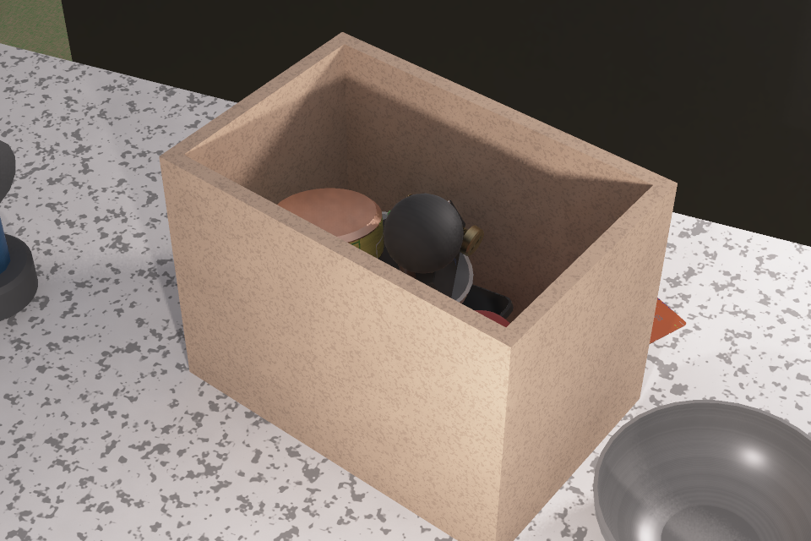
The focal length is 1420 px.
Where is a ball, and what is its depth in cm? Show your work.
Location: (423, 233)
Edge pixels: (383, 233), (463, 233)
Size in pixels = 463 - 383 = 80 px
Actual size ≈ 5.6 cm
Depth = focal length * actual size / size in pixels = 1420 * 5.6 / 80 = 99.4 cm
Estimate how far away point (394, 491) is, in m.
1.043
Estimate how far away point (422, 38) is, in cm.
172.9
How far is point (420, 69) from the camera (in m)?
1.074
